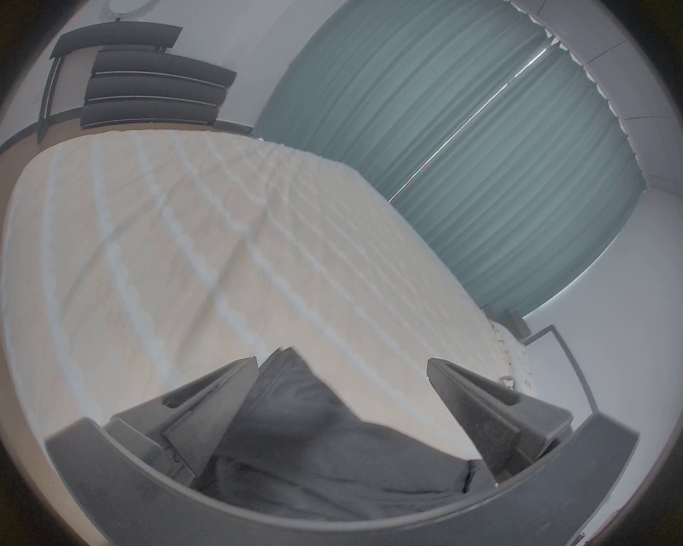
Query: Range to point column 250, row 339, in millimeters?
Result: 163
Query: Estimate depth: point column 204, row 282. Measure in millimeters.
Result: 158
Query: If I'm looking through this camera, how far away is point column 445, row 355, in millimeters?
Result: 393
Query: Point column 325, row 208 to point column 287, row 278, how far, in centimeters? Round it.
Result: 28
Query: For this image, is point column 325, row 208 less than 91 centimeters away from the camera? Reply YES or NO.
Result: YES
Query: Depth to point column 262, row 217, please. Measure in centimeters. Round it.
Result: 27
